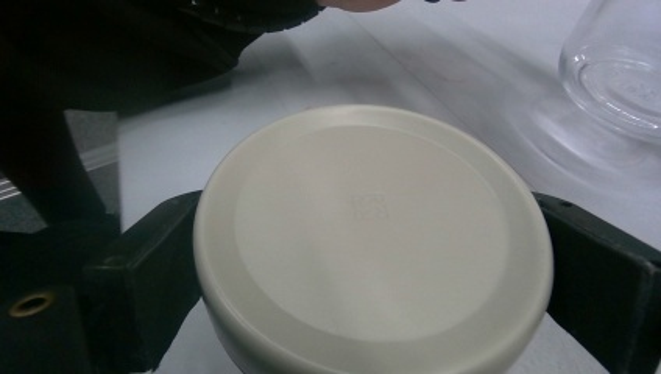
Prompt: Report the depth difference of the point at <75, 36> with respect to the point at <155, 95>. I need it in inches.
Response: -1.4 inches

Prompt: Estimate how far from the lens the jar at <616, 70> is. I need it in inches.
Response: 8.9 inches

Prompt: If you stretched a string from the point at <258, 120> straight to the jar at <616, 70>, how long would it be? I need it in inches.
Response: 9.5 inches

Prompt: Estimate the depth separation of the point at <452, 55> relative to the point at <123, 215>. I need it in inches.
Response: 2.8 inches

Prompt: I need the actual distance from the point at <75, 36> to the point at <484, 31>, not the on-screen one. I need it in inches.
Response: 11.1 inches

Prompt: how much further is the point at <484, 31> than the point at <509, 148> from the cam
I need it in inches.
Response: 3.1 inches

